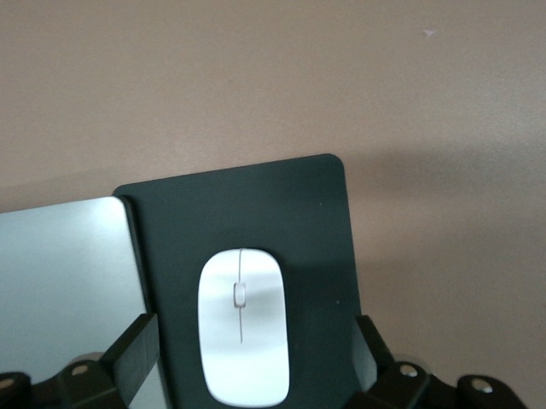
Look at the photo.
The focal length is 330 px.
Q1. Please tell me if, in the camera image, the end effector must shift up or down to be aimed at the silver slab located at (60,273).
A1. up

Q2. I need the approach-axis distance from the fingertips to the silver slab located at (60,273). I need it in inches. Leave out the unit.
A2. 2.7

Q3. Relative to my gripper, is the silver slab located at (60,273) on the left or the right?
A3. left

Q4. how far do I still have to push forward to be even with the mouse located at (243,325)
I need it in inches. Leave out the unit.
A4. 2.0

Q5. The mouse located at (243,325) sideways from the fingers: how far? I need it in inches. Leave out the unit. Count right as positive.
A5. -0.4

